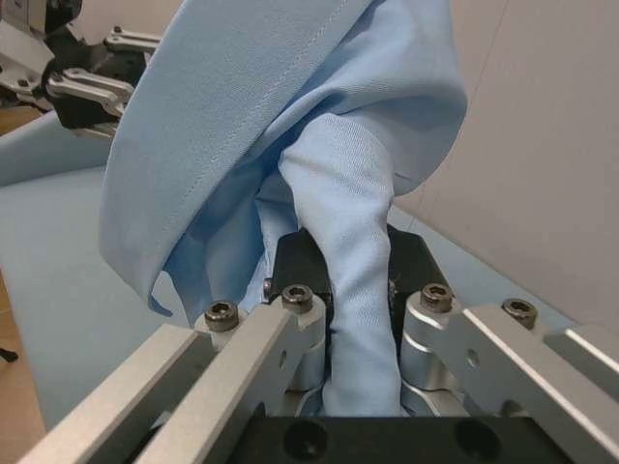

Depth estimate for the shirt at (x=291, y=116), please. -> 161 mm
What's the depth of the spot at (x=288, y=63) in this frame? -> 158 mm
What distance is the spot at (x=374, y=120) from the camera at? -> 159 mm
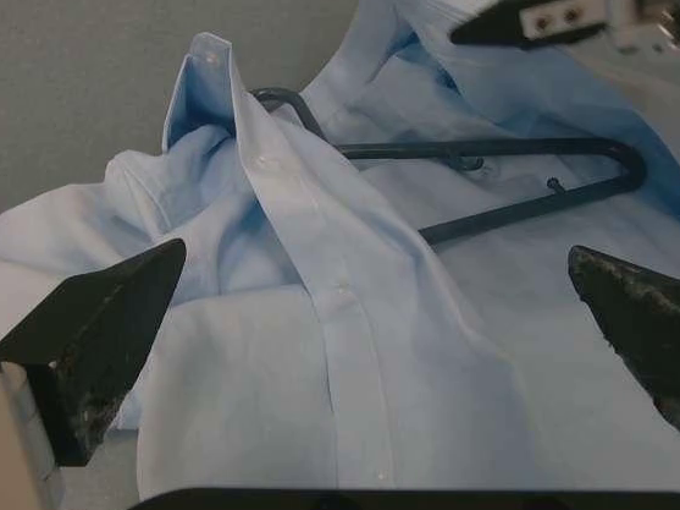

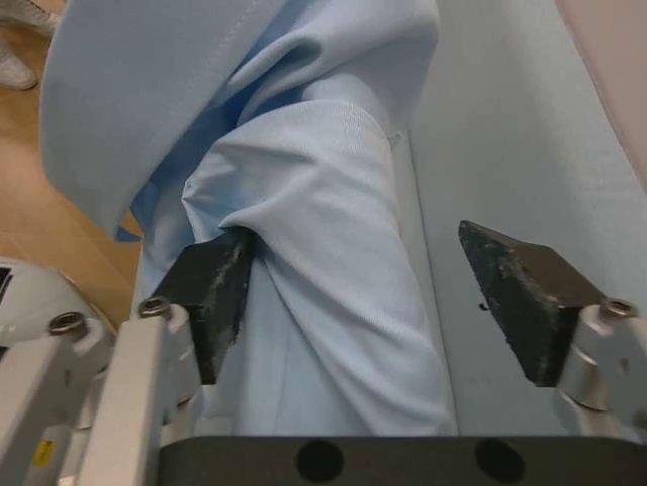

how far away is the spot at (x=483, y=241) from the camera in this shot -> 169 mm
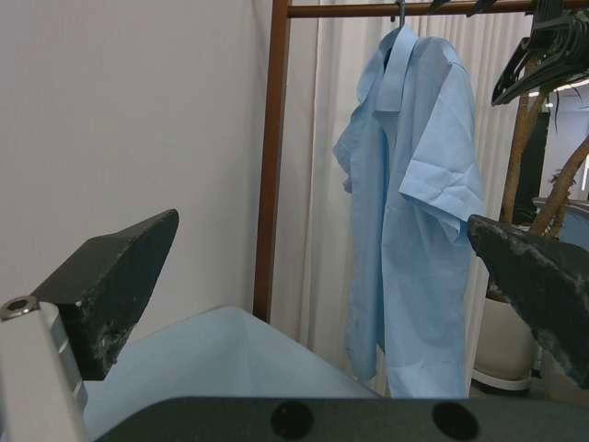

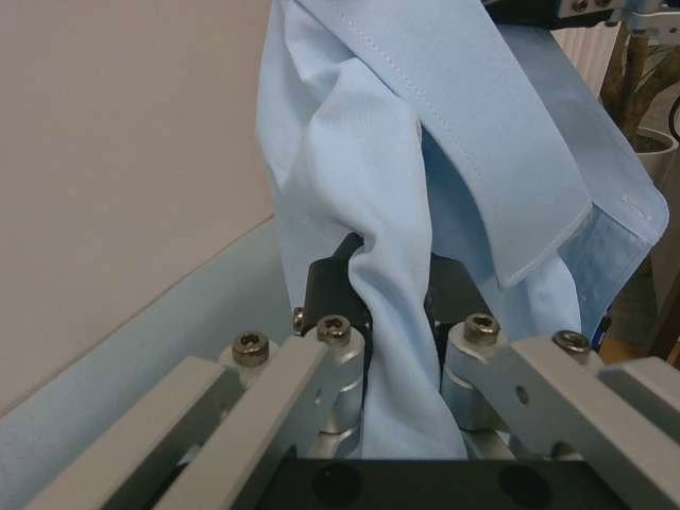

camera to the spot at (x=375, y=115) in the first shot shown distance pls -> 159 mm
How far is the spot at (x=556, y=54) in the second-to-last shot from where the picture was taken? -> 521 mm
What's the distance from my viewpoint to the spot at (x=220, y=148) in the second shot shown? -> 231 mm
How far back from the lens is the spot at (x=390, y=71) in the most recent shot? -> 165 mm
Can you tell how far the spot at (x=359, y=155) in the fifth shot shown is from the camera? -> 162 mm
